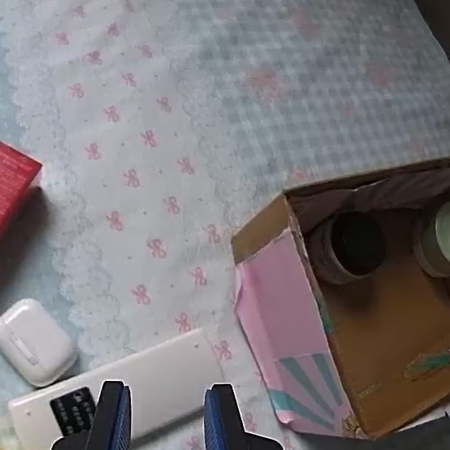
The white earbud case located at <35, 341> is fixed in place; which horizontal direction should the white remote control be shifted to reach it?

Left.

is the white earbud case located at <35, 341> more than 100 mm across
(yes/no)

No.

